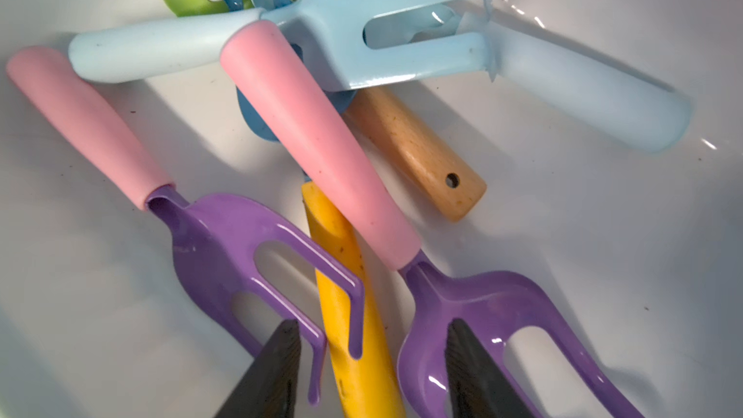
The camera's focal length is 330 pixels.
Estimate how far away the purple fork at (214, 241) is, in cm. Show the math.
Physical size ≈ 19.2 cm
Endpoints: (6, 69), (356, 358)
Size in pixels = √((356 − 6)² + (358 − 69)²) = 454 px
Depth = focal length × physical size / size in pixels = 330 × 19.2 / 454 = 14.0 cm
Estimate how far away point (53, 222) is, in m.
0.133
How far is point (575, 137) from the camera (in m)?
0.153
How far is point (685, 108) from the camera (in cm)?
13.3
